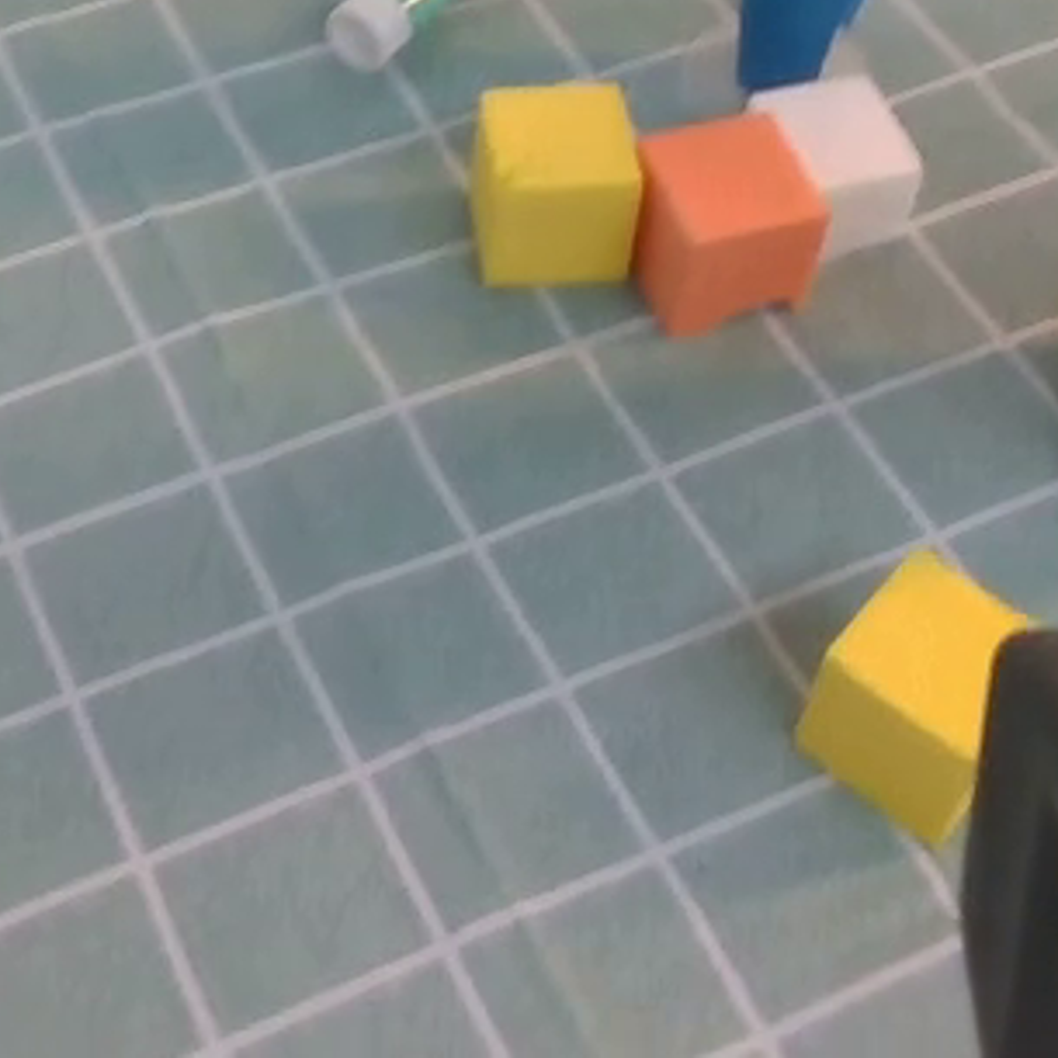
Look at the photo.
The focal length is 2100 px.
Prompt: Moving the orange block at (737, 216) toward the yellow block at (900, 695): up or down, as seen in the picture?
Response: down

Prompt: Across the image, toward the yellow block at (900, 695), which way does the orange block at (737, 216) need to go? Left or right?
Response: right

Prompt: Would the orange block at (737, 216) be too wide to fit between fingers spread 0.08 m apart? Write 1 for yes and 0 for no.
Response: 0

